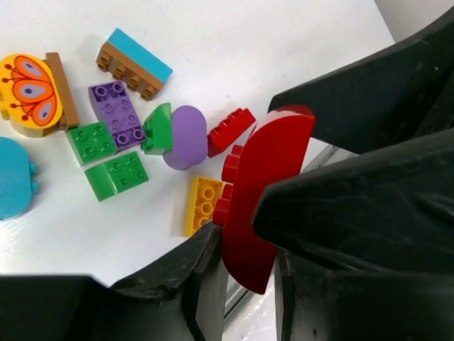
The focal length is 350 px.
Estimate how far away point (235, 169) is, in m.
0.112
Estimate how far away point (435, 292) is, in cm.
3.3
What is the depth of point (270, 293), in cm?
41.3
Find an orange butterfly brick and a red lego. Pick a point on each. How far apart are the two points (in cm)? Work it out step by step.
Orange butterfly brick: pixel (25, 92), depth ≈ 27.6 cm
Red lego: pixel (241, 119), depth ≈ 39.3 cm
Gap in the image plane ≈ 16.6 cm
Depth gap = 39.3 - 27.6 = 11.7 cm
Total distance = √(gap in the image plane² + depth gap²) = √(16.6² + 11.7²) = 20.3 cm
